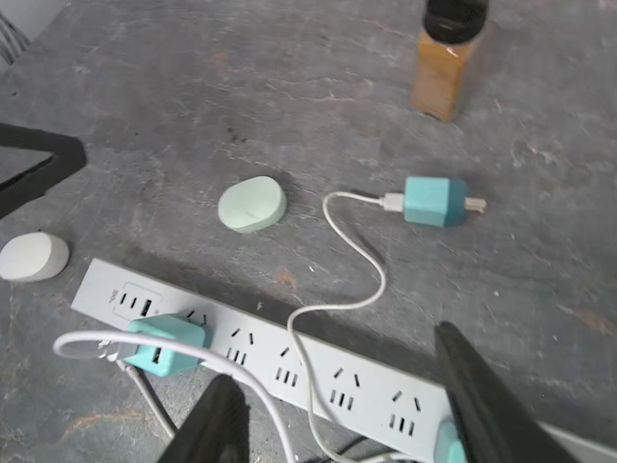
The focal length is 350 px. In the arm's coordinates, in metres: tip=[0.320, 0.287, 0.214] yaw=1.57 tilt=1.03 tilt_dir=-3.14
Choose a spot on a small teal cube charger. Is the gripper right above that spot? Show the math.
Small teal cube charger: pixel (434, 201)
Going straight down, the gripper lands at: (349, 428)
Error right in the image: about 0.071 m
Error up in the image: about 0.148 m
Image right, in the arm's axes = (cos(yaw), sin(yaw)) = (cos(1.57), sin(1.57)) = (0.001, 1.000)
Image up, in the arm's axes = (-sin(yaw), cos(yaw)) = (-1.000, 0.001)
Move = error right * image right + error up * image up = 0.071 * (0.001, 1.000) + 0.148 * (-1.000, 0.001) = (-0.148, 0.071) m
Target = tip + move = (0.320, 0.287) + (-0.148, 0.071) = (0.172, 0.358) m
Distance to move = sqrt((-0.148)^2 + 0.071^2) = 0.164 m
Lined up (within 0.02 m)? 0.164 >= 0.02, so no
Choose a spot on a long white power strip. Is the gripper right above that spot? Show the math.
Long white power strip: pixel (277, 355)
Going straight down, the gripper lands at: (349, 428)
Error right in the image: about -0.053 m
Error up in the image: about 0.043 m
Image right, in the arm's axes = (cos(yaw), sin(yaw)) = (cos(1.57), sin(1.57)) = (0.001, 1.000)
Image up, in the arm's axes = (-sin(yaw), cos(yaw)) = (-1.000, 0.001)
Move = error right * image right + error up * image up = -0.053 * (0.001, 1.000) + 0.043 * (-1.000, 0.001) = (-0.043, -0.053) m
Target = tip + move = (0.320, 0.287) + (-0.043, -0.053) = (0.277, 0.234) m
Distance to move = sqrt((-0.043)^2 + (-0.053)^2) = 0.068 m
Lined up (within 0.02 m)? 0.068 >= 0.02, so no
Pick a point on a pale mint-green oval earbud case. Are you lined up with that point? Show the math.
Pale mint-green oval earbud case: pixel (252, 204)
Going straight down, the gripper lands at: (349, 428)
Error right in the image: about -0.089 m
Error up in the image: about 0.166 m
Image right, in the arm's axes = (cos(yaw), sin(yaw)) = (cos(1.57), sin(1.57)) = (0.001, 1.000)
Image up, in the arm's axes = (-sin(yaw), cos(yaw)) = (-1.000, 0.001)
Move = error right * image right + error up * image up = -0.089 * (0.001, 1.000) + 0.166 * (-1.000, 0.001) = (-0.166, -0.089) m
Target = tip + move = (0.320, 0.287) + (-0.166, -0.089) = (0.154, 0.198) m
Distance to move = sqrt((-0.166)^2 + (-0.089)^2) = 0.188 m
Lined up (within 0.02 m)? 0.188 >= 0.02, so no
